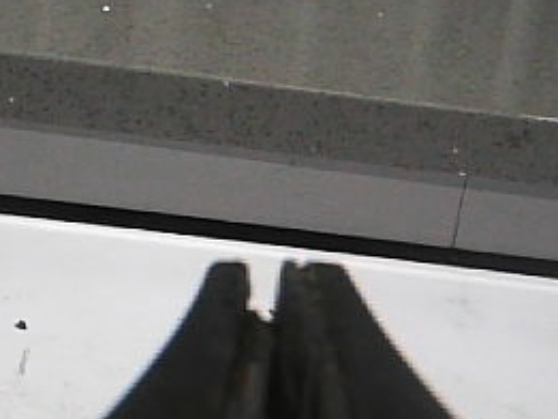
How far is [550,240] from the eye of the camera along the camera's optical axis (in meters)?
0.614

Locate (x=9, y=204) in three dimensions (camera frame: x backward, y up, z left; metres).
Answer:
(-0.610, 0.004, 0.155)

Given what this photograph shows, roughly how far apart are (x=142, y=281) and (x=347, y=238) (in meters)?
0.135

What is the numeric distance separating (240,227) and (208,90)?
90mm

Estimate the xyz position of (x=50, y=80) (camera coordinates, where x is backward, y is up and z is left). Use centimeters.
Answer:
(-57.0, 7.1, 12.5)

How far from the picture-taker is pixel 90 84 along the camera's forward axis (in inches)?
22.45

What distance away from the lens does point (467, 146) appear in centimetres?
57.6

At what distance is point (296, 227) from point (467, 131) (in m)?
0.115

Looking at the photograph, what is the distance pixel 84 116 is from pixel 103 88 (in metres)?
0.020

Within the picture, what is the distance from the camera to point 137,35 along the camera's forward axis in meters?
0.617

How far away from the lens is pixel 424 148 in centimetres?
57.7

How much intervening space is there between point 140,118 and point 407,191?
0.157 meters

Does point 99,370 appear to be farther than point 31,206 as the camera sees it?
No

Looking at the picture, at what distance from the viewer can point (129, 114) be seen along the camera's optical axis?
22.73 inches

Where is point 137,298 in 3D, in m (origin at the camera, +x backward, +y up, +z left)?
(-0.536, -0.044, 0.071)

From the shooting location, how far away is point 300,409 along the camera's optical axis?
0.327 feet

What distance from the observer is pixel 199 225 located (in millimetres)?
614

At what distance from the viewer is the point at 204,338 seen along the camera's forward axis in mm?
104

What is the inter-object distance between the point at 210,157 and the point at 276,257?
0.222ft
